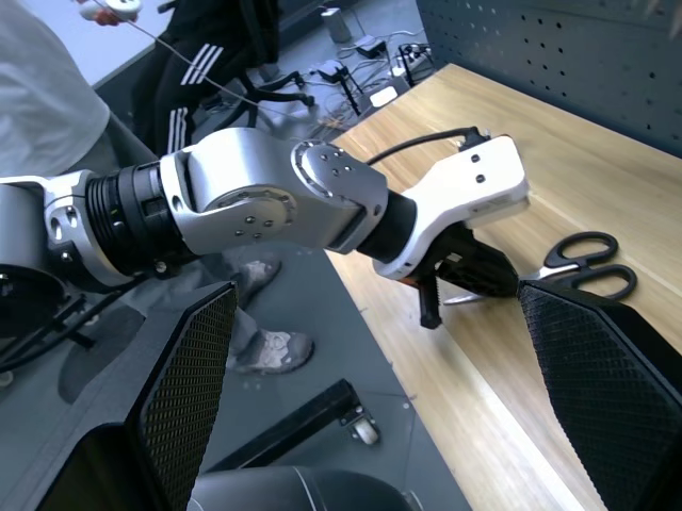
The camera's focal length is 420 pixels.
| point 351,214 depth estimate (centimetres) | 26 |
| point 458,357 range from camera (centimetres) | 34 |
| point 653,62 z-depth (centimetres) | 34 |
